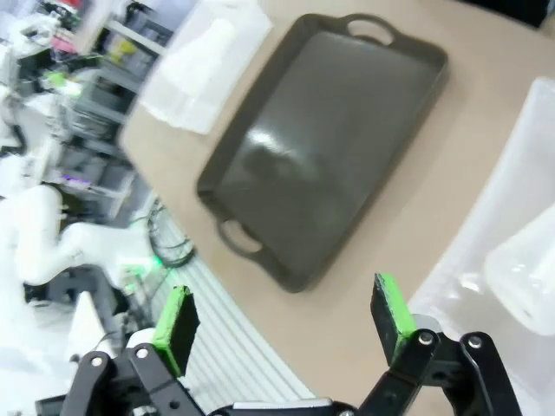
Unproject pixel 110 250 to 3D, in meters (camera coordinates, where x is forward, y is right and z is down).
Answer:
(0.768, -0.455, 0.093)

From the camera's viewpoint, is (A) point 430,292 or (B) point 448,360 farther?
(A) point 430,292

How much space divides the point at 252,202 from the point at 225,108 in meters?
0.21

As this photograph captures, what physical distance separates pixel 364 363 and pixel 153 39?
328.6 centimetres

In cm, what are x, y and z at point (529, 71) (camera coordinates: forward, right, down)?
(28.1, 32.6, -18.8)

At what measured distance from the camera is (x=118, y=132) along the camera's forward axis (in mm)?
2427

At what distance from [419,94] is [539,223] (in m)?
0.22

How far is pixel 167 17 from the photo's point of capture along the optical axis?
2.81 metres

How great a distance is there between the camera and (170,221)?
33.03 inches

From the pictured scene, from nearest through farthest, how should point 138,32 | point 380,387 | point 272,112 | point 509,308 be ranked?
point 380,387 → point 509,308 → point 272,112 → point 138,32

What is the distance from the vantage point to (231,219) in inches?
20.02

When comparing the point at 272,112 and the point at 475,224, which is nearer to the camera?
the point at 475,224

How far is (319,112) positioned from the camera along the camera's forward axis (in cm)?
45.3

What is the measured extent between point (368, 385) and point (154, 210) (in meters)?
0.75

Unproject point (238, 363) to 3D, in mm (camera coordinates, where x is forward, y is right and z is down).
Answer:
(641, -87, 325)

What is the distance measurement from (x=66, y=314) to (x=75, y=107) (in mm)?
1882

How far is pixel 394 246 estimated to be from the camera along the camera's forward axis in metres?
0.36

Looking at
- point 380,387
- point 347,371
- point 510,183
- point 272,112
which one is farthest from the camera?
point 272,112

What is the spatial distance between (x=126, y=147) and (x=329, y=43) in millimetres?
632

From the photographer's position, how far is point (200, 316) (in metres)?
0.72

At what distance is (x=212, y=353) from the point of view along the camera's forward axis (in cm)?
68.6

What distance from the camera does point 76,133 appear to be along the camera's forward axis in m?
2.06

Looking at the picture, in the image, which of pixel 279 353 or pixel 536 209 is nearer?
pixel 536 209
